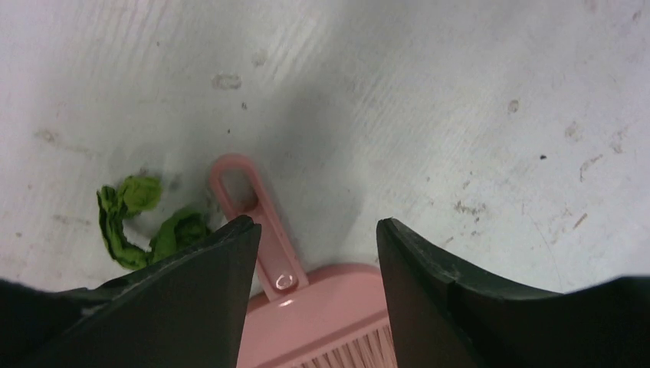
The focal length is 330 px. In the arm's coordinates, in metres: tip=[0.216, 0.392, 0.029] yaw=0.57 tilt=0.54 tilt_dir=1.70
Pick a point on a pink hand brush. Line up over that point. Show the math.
Pink hand brush: at (306, 307)
Where the gripper would land: (306, 204)
Gap right in the picture: about -0.001 m
Gap up in the picture: about -0.067 m
Picture right, in the arm's axes = (cos(yaw), sin(yaw)) = (cos(0.57), sin(0.57)) = (0.842, 0.540)
Picture up, in the arm's axes = (-sin(yaw), cos(yaw)) = (-0.540, 0.842)
Move = gap right * picture right + gap up * picture up = -0.001 * (0.842, 0.540) + (-0.067) * (-0.540, 0.842) = (0.035, -0.057) m
Target = tip + move = (0.216, 0.392) + (0.035, -0.057) = (0.251, 0.335) m
Length of the move = sqrt(0.035^2 + (-0.057)^2) = 0.067 m
Lined up already (within 0.02 m)? 0.067 >= 0.02, so no
